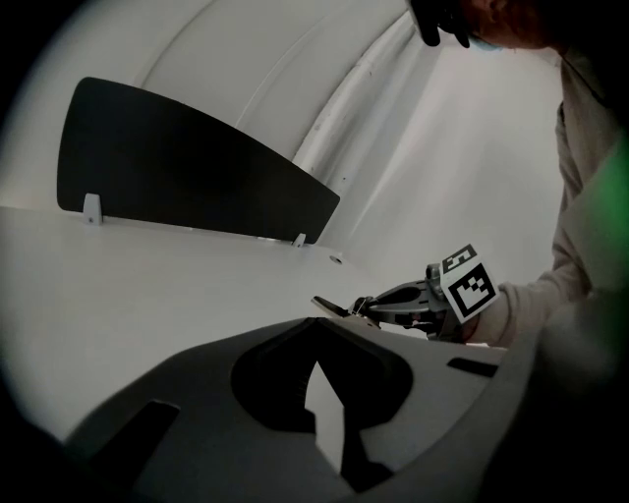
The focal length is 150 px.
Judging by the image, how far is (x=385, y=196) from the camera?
0.80m

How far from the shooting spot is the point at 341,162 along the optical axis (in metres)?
0.60

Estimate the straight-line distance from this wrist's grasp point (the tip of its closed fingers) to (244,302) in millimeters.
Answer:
183

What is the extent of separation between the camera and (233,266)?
11.64 inches

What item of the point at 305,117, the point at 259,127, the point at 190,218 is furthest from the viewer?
the point at 305,117

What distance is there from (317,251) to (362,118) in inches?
26.60

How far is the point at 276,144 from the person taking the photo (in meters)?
0.44

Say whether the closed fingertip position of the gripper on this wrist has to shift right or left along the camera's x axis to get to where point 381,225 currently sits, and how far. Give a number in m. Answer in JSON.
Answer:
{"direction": "right", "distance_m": 0.372}

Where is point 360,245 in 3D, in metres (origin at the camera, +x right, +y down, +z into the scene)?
(0.267, -0.031, 0.882)

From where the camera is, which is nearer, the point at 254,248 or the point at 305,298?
the point at 305,298

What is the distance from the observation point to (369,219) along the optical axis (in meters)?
0.85

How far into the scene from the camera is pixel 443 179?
2.024ft

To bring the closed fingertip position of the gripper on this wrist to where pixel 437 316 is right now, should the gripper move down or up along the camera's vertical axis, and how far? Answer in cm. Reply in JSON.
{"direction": "down", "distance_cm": 3.7}

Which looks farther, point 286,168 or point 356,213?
point 356,213

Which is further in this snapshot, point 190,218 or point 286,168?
point 286,168

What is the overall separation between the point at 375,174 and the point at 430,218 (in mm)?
413

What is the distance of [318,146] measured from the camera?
43.7 centimetres

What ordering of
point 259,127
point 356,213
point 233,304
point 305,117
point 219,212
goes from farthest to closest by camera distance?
point 356,213, point 305,117, point 259,127, point 219,212, point 233,304

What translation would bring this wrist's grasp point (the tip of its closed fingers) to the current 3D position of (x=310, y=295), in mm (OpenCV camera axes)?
(-23, 56, 241)

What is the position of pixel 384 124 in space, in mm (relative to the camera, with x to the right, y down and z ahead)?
(453, -837, 754)

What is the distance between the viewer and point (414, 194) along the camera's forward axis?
2.328 feet

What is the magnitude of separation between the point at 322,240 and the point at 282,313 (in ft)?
2.59

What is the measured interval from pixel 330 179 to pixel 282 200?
306mm

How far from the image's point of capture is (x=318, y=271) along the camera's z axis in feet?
1.64

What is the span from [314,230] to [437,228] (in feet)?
2.14

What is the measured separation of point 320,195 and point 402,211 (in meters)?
0.51

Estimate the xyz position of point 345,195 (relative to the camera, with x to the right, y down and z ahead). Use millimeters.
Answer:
(189, -353, 920)
